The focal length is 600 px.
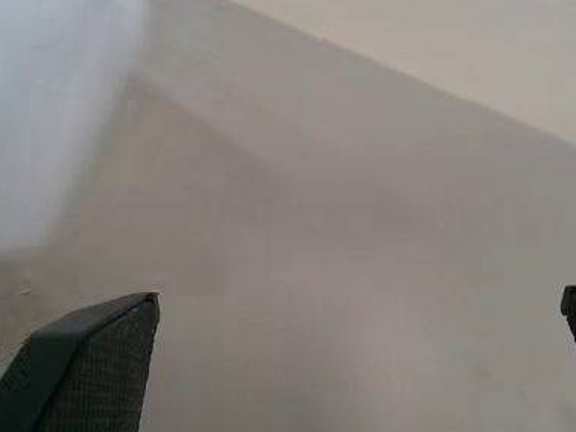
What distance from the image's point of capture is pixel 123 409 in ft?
0.274

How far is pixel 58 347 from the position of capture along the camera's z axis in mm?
72

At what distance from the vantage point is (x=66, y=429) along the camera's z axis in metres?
0.065

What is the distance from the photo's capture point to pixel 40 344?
73 millimetres

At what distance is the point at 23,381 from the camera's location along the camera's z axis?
6.6cm
